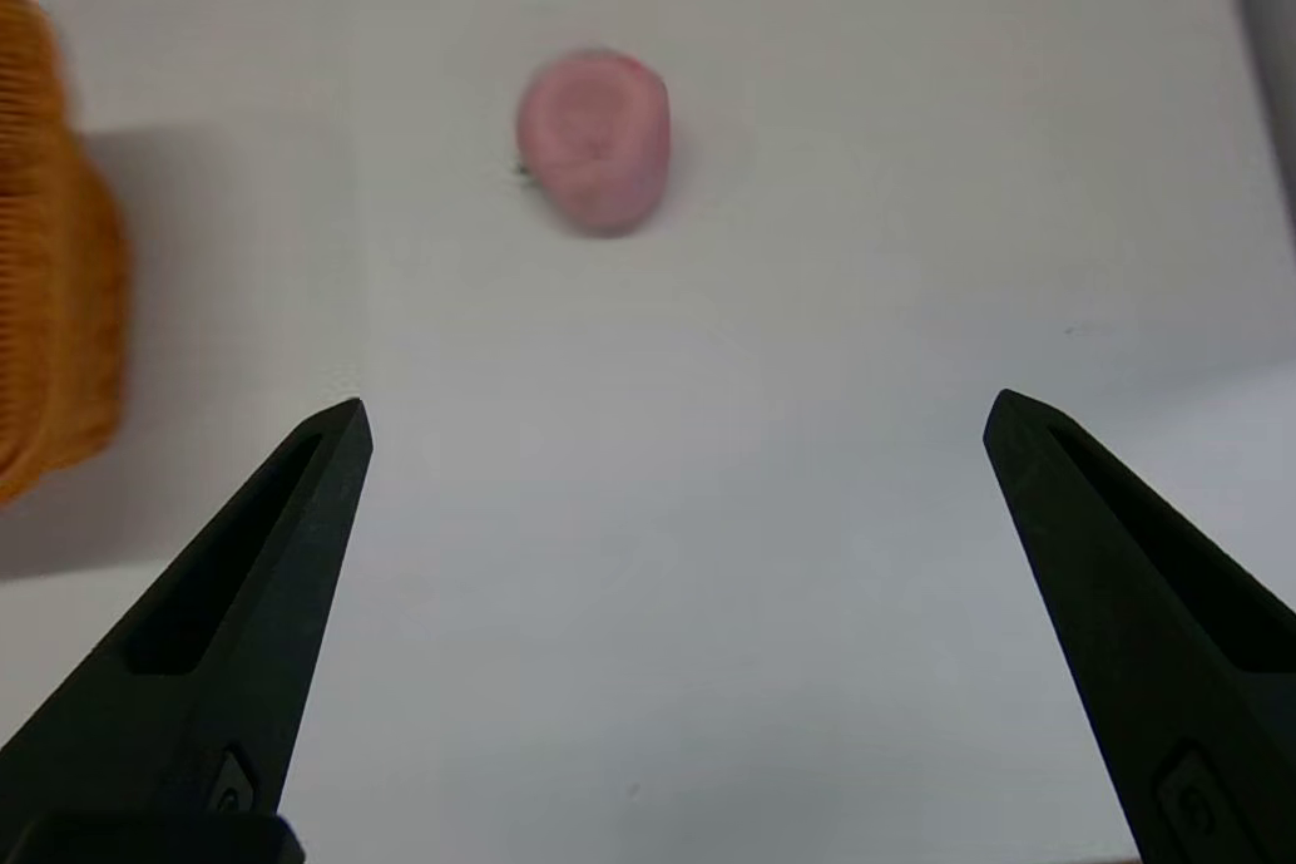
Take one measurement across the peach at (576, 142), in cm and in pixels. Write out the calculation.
Actual span ≈ 6.2 cm
Opposite edges: (517, 142), (671, 142)
Span in pixels = 671 − 517 = 154 px
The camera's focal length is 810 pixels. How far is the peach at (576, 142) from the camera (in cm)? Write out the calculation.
Distance from the camera = focal length × actual span ÷ span in pixels = 810 × 6.2 ÷ 154 = 32.6 cm
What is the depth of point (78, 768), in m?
0.066
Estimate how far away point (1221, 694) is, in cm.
7.5
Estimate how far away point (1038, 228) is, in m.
0.346
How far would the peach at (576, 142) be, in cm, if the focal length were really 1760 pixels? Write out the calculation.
Distance from the camera = focal length × actual span ÷ span in pixels = 1760 × 6.2 ÷ 154 = 70.9 cm
